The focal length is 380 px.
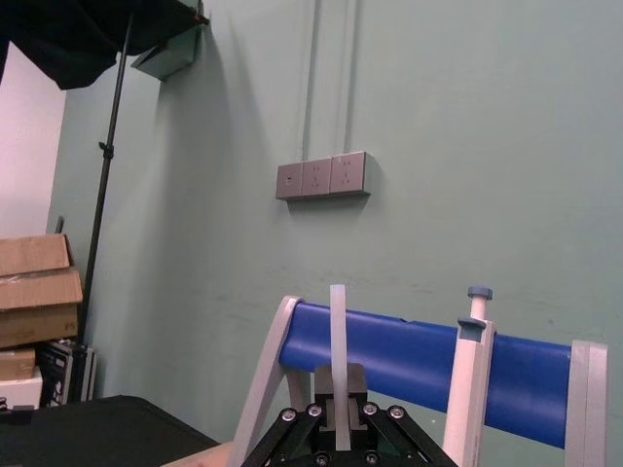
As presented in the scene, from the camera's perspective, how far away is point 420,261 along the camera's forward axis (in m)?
0.753

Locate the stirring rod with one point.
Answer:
(337, 341)

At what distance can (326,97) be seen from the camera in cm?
96.5

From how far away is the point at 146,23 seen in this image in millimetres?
1216

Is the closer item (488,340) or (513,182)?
(488,340)

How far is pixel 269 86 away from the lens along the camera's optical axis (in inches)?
43.90

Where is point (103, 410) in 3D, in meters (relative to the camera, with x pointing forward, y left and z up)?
(0.730, 0.407, -0.328)

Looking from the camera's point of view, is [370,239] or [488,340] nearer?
[488,340]

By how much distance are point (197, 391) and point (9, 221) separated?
1855 millimetres

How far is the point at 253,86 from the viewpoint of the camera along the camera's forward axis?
1.164m

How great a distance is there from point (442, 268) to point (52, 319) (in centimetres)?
168.3

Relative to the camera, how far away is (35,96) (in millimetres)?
2287

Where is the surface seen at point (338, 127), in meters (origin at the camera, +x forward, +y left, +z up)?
(0.927, -0.055, 0.271)

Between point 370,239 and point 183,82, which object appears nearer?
point 370,239

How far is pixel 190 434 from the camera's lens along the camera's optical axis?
26.21 inches

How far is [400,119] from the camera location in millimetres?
819

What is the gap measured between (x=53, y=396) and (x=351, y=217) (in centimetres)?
151.4

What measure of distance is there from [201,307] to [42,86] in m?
2.070
